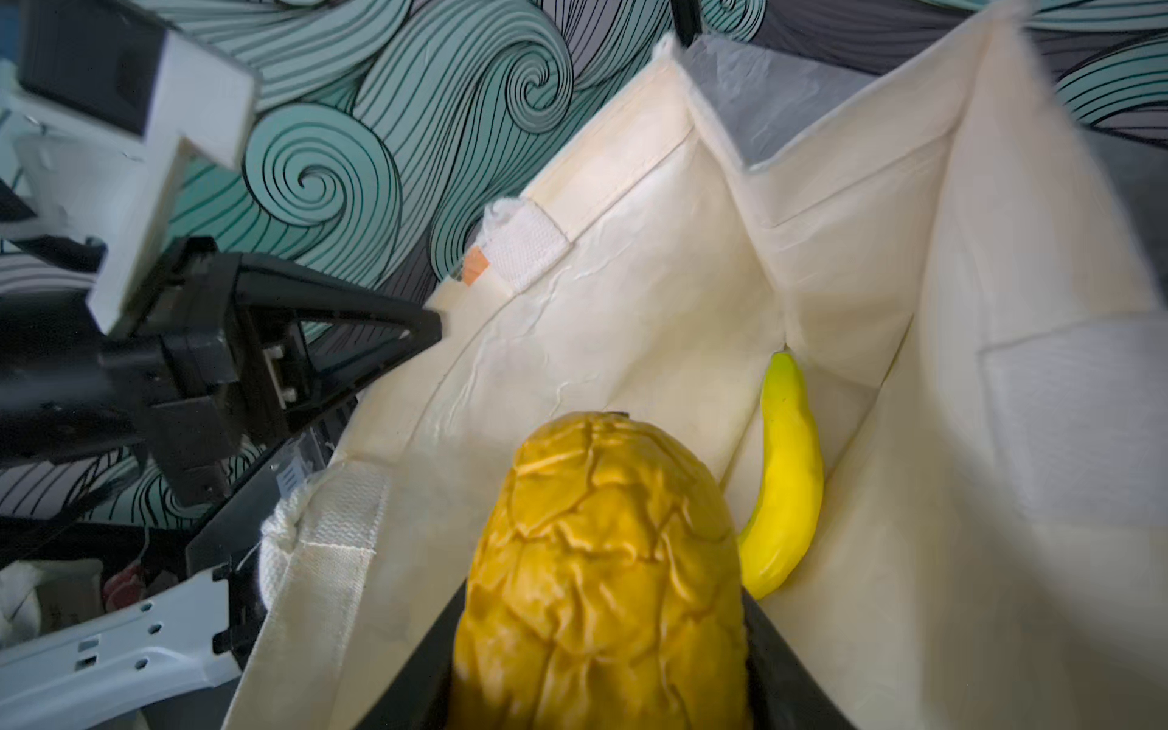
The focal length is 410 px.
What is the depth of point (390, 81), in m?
0.455
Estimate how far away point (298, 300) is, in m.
0.166
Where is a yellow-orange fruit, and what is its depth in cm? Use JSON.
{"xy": [601, 537], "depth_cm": 6.5}
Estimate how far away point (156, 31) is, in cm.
11.8
